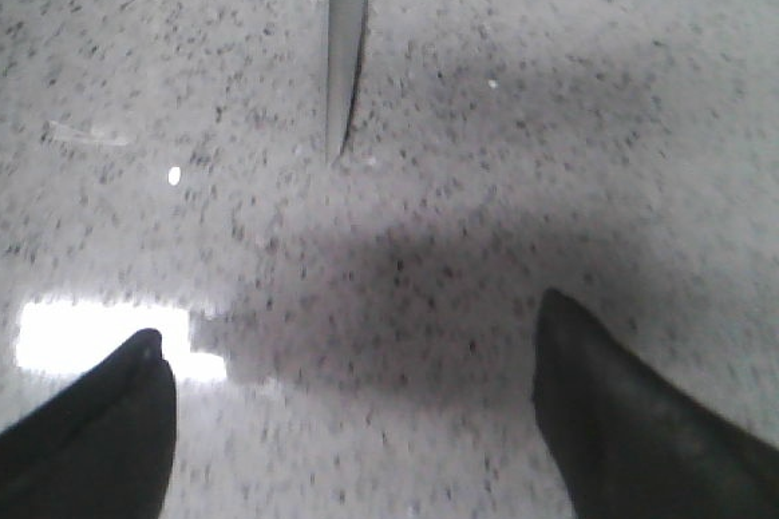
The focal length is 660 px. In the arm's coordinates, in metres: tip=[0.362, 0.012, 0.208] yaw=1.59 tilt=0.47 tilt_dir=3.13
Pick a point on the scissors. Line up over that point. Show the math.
Scissors: at (347, 34)
Where the gripper would land: (357, 322)
Offset right in the image ≈ -0.001 m
Offset up in the image ≈ 0.094 m
Image right, in the arm's axes = (cos(yaw), sin(yaw)) = (cos(1.59), sin(1.59)) = (-0.019, 1.000)
Image up, in the arm's axes = (-sin(yaw), cos(yaw)) = (-1.000, -0.019)
Move = offset right × image right + offset up × image up = -0.001 × (-0.019, 1.000) + 0.094 × (-1.000, -0.019) = (-0.094, -0.003) m
Target = tip + move = (0.362, 0.012) + (-0.094, -0.003) = (0.268, 0.009) m
Distance to move = √((-0.094)² + (-0.003)²) = 0.094 m
Lined up before the move (within 0.02 m)? 0.094 ≥ 0.02, so no
